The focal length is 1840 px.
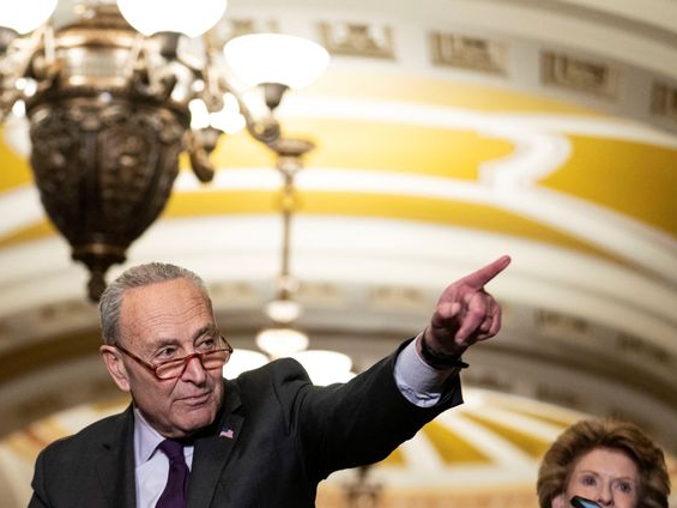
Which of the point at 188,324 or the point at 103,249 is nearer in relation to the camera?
the point at 188,324

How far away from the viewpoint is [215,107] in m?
6.88

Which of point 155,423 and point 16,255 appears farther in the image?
point 16,255

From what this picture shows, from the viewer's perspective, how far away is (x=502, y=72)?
939 cm

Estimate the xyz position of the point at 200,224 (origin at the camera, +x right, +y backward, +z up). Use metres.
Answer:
(-1.02, -13.65, 0.22)

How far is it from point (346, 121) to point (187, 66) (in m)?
4.75

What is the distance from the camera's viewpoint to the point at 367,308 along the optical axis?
1507 centimetres

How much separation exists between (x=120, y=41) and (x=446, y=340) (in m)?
4.53

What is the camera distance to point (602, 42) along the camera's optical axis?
28.5ft

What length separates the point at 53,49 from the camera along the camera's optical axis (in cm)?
693

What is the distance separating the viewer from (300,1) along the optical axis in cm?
879

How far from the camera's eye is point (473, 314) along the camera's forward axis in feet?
8.63

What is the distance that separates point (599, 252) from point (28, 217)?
4.11 m

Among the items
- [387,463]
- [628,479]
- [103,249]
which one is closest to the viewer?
[628,479]

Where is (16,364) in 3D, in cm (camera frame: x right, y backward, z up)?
(-285, -1631, -98)

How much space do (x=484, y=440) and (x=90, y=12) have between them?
16109mm

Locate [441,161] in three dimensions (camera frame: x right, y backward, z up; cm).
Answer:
(69, -1237, 62)

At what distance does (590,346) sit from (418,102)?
4642mm

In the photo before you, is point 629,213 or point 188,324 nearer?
point 188,324

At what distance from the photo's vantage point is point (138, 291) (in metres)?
3.11

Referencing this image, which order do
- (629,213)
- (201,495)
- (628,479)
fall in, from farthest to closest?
(629,213) > (628,479) > (201,495)

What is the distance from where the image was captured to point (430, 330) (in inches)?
107

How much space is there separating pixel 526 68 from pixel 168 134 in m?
2.91
